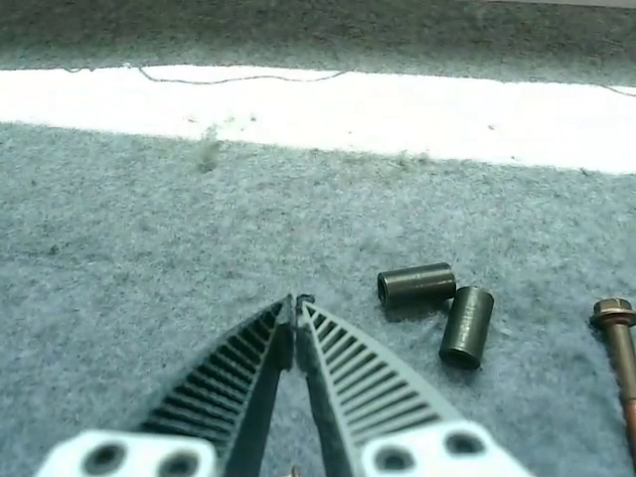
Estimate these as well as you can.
What depth does the camera see the sleeves at column 415, row 284 at? Answer in a sentence. Answer: From the look of it, the sleeves at column 415, row 284 are 211 millimetres from the camera.
